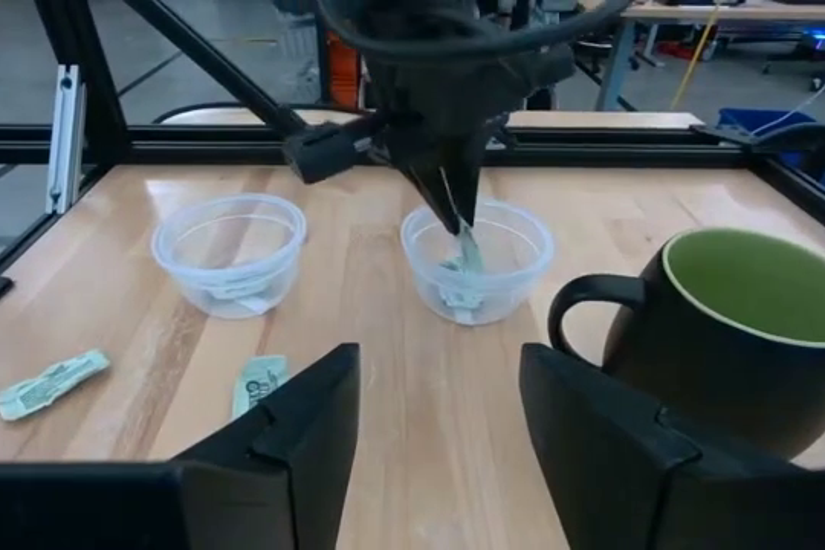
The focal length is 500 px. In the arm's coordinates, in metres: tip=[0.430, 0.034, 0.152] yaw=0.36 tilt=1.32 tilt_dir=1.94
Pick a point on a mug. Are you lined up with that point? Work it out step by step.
Mug: pixel (743, 335)
Going straight down, the gripper lands: below the image
Offset right in the image ≈ 0.129 m
Offset up in the image ≈ 0.069 m
Image right, in the arm's axes = (cos(yaw), sin(yaw)) = (cos(0.36), sin(0.36)) = (0.936, 0.352)
Image up, in the arm's axes = (-sin(yaw), cos(yaw)) = (-0.352, 0.936)
Move = offset right * image right + offset up * image up = 0.129 * (0.936, 0.352) + 0.069 * (-0.352, 0.936) = (0.096, 0.110) m
Goal = tip + move = (0.430, 0.034) + (0.096, 0.110) = (0.526, 0.144) m
Length of the move = sqrt(0.096^2 + 0.110^2) = 0.146 m
Lined up (within 0.02 m)? 0.146 >= 0.02, so no
